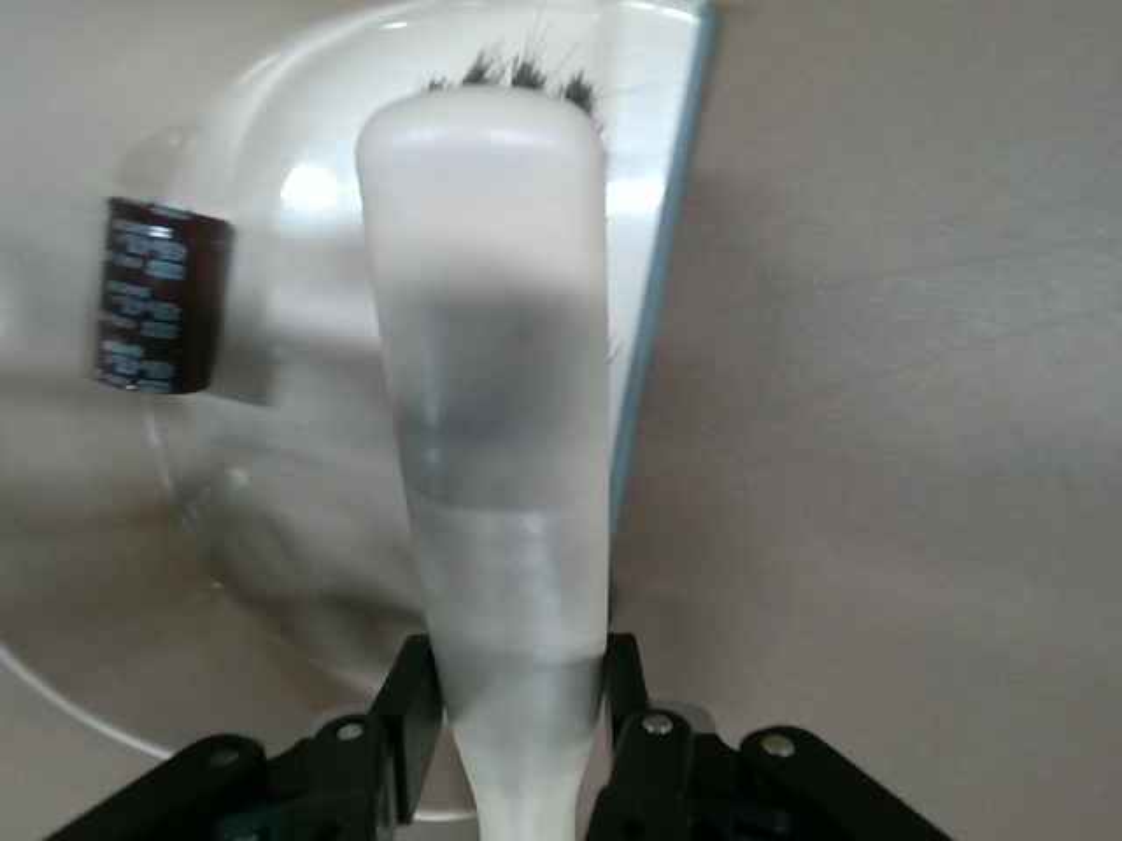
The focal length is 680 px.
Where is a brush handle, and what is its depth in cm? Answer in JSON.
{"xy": [481, 179], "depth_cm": 10.7}
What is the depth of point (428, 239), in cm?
11.1
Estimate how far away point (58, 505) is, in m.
0.199
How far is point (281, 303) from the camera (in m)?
0.200
